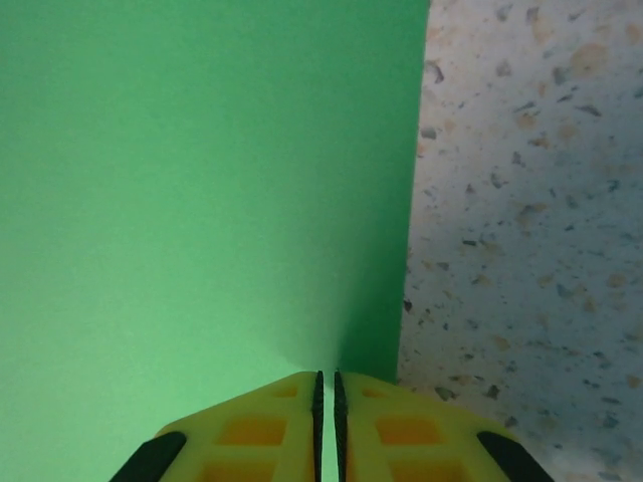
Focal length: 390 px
> Of point (511,118) and point (33,75), which lies nearer to the camera?
Point (511,118)
> depth of point (117,213)
About 11 centimeters
> what depth is point (173,289) at
About 11 centimeters
